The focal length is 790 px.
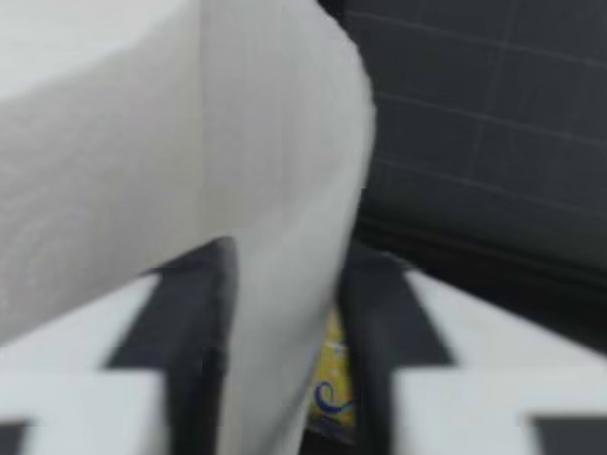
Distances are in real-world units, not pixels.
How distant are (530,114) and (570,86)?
0.102 feet

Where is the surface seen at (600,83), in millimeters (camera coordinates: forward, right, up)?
(505, 186, 90)

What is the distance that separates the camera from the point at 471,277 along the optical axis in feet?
1.80

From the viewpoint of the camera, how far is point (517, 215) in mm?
570

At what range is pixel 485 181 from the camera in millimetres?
566

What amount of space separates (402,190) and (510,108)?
0.10 m

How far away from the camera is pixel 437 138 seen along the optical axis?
0.56 meters

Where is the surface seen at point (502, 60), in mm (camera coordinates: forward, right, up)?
(518, 128, 108)

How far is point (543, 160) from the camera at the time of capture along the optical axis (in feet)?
1.79

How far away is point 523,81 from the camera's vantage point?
1.708ft

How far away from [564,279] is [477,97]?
0.14 metres

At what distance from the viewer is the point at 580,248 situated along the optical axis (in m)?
0.57

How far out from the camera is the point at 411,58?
1.765 feet

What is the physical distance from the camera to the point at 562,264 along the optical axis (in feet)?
1.83

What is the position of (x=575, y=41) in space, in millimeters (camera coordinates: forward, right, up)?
(498, 167, 115)

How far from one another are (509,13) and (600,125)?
3.73 inches

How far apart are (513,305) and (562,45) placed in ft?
0.56

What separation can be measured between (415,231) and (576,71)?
0.498 ft
